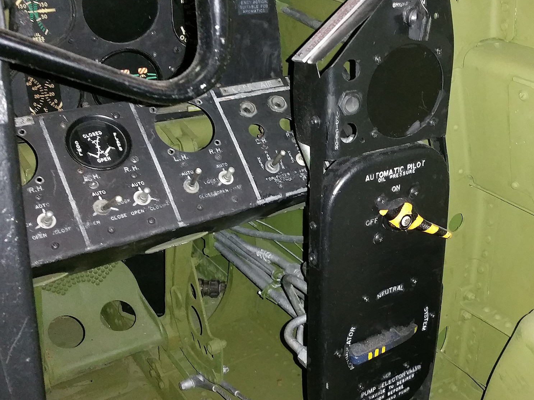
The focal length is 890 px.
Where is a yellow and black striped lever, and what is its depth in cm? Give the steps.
Pixel: (411, 220)
Edge pixels: (380, 209), (450, 235)
Size in the image = sqrt((450 - 380)^2 + (235 - 209)^2) = 75 px
Actual size ≈ 6.1 cm
Distance from the camera = focal length * actual size / size in the image = 890 * 6.1 / 75 = 72.4 cm
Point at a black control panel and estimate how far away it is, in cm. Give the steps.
Pixel: (155, 173)
Edge pixels: (26, 207), (293, 138)
Size in the image = sqrt((293 - 26)^2 + (207 - 138)^2) = 276 px
Actual size ≈ 24.1 cm
Distance from the camera = focal length * actual size / size in the image = 890 * 24.1 / 276 = 77.7 cm
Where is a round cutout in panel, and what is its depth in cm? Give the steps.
Pixel: (404, 90)
Edge pixels: (385, 135), (423, 46)
Size in the image = sqrt((423 - 385)^2 + (135 - 46)^2) = 97 px
Actual size ≈ 7.9 cm
Distance from the camera = focal length * actual size / size in the image = 890 * 7.9 / 97 = 72.5 cm
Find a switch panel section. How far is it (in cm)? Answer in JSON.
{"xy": [373, 285], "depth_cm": 74.9}
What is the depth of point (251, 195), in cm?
80.0
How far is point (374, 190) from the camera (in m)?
0.714
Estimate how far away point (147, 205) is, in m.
0.760
